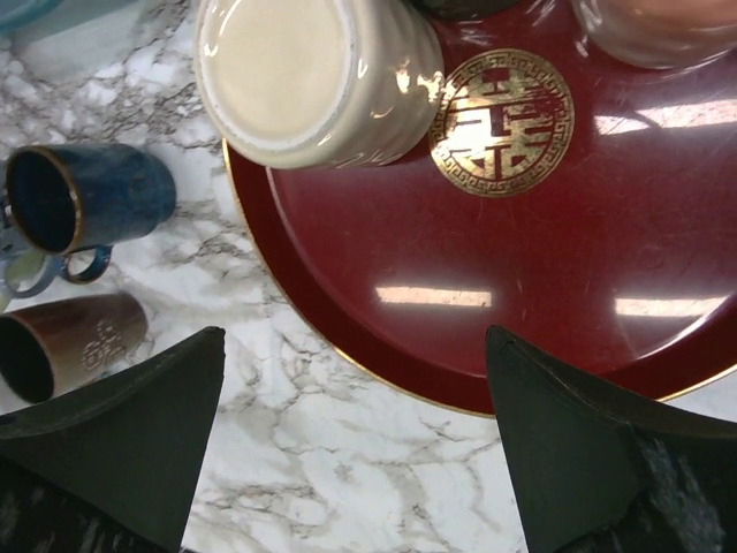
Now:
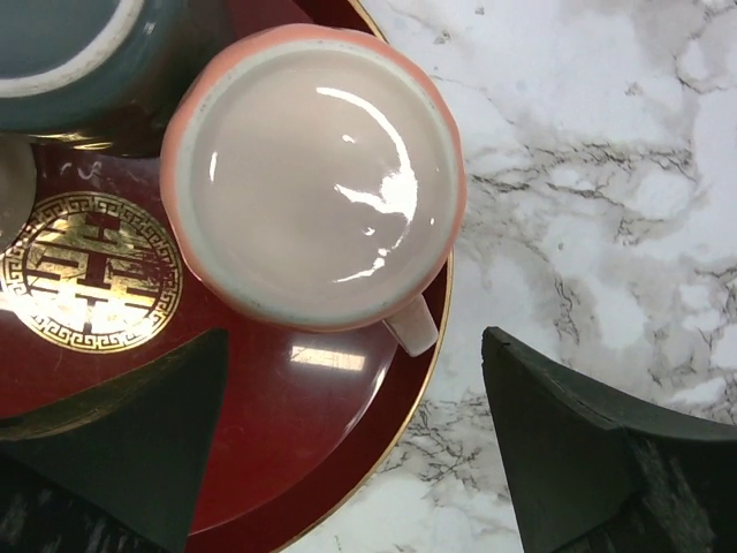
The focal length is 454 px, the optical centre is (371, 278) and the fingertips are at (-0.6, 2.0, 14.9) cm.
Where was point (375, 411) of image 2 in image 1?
out of view
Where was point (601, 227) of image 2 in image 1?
out of view
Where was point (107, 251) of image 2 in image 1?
[503, 101]
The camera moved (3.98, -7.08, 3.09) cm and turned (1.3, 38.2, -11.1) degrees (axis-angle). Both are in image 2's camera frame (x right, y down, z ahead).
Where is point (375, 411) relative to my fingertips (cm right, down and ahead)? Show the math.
Match in image 1: out of view, so can't triangulate
Estimated depth ≈ 22.6 cm
Right of the camera = (x − centre x) × depth ÷ focal length = (375 − 371) × 22.6 ÷ 454 = 0.2 cm
Down from the camera = (y − centre y) × depth ÷ focal length = (411 − 278) × 22.6 ÷ 454 = 6.6 cm
From the fingertips = (right, down, depth) − fingertips = (0.2, 6.6, 22.6) − (-0.6, 2.0, 14.9) = (0.8, 4.6, 7.7) cm
If I closed now, would that point be between the fingertips? no
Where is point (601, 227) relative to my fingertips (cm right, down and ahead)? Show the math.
Match in image 1: out of view, so can't triangulate
Estimated depth ≈ 24.0 cm
Right of the camera = (x − centre x) × depth ÷ focal length = (601 − 371) × 24.0 ÷ 454 = 12.2 cm
Down from the camera = (y − centre y) × depth ÷ focal length = (227 − 278) × 24.0 ÷ 454 = -2.7 cm
From the fingertips = (right, down, depth) − fingertips = (12.2, -2.7, 24.0) − (-0.6, 2.0, 14.9) = (12.8, -4.7, 9.1) cm
If I closed now, would that point be between the fingertips? no
